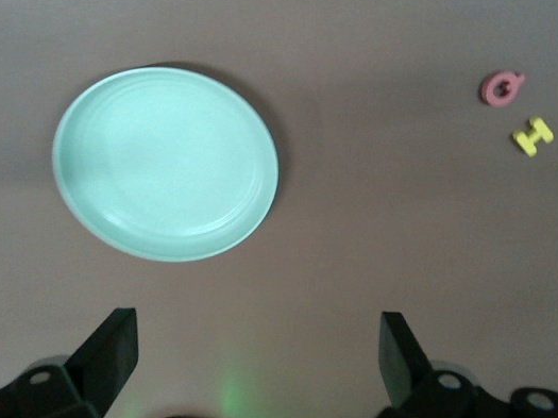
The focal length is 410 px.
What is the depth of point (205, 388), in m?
0.564
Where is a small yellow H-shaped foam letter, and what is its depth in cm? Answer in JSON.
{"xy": [527, 139], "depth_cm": 41.9}
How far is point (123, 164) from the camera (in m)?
0.393
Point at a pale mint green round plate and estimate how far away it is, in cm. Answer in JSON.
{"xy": [166, 163], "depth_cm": 39.6}
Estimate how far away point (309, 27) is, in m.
0.353
